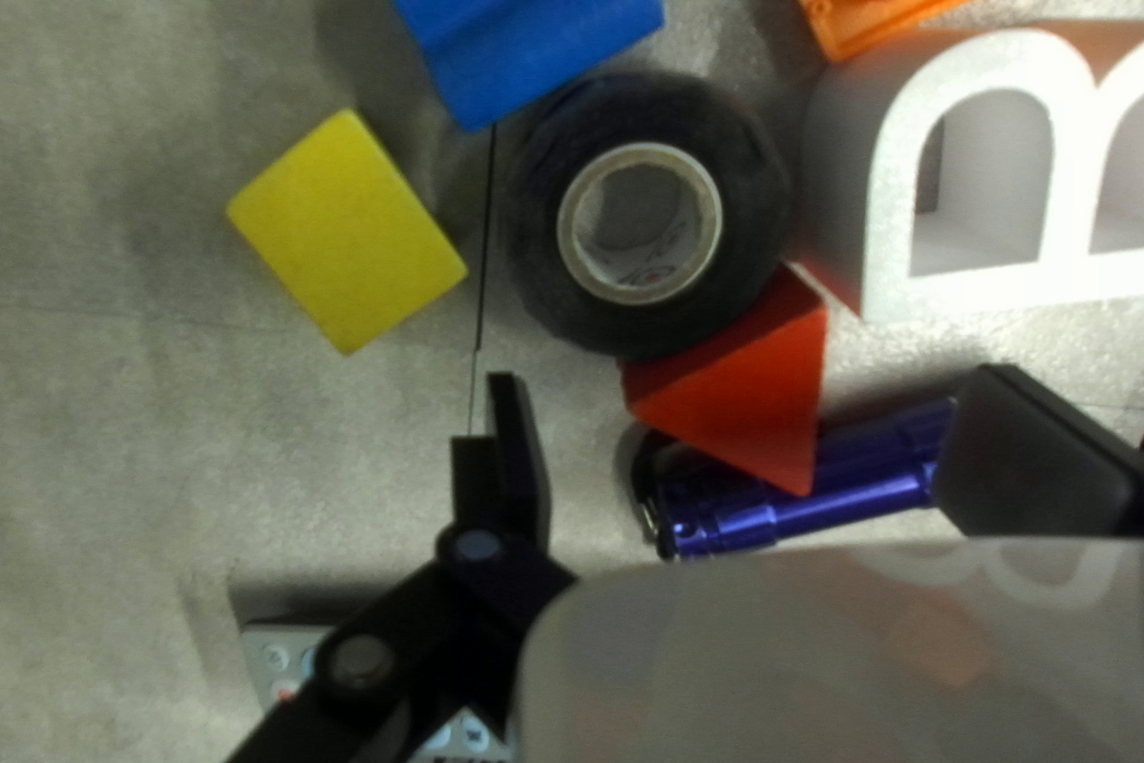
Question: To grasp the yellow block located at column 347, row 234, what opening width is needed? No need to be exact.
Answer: about 3 cm

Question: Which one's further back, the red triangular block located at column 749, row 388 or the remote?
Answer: the remote

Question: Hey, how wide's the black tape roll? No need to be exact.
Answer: about 5 cm

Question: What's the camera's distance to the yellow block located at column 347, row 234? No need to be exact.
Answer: about 15 cm

